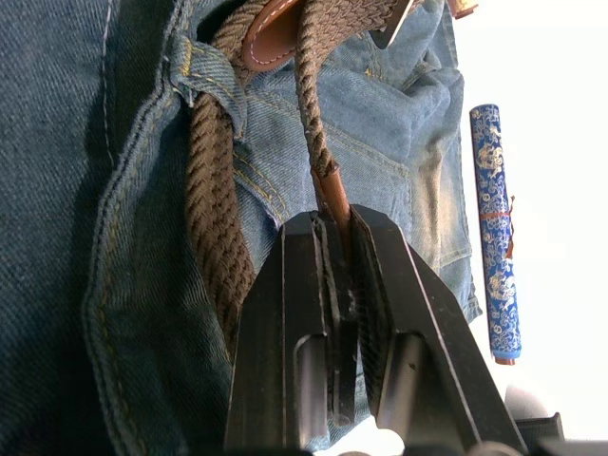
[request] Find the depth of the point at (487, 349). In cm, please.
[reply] I'd estimate 56 cm.
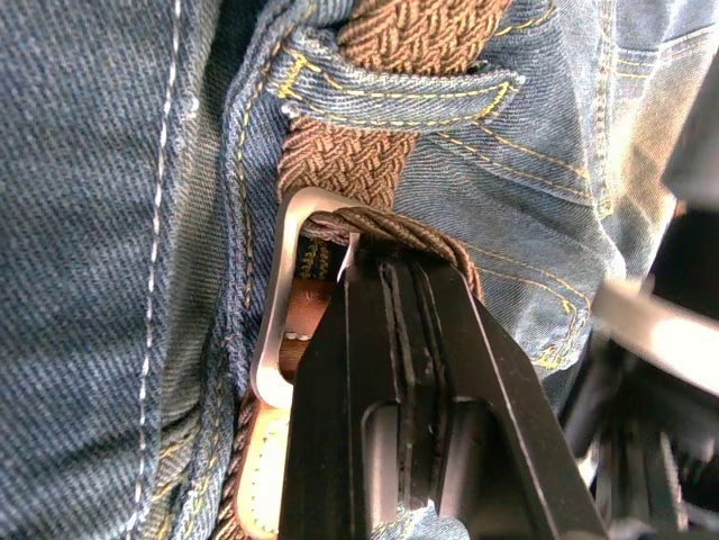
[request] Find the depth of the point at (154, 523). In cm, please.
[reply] I'd estimate 8 cm.
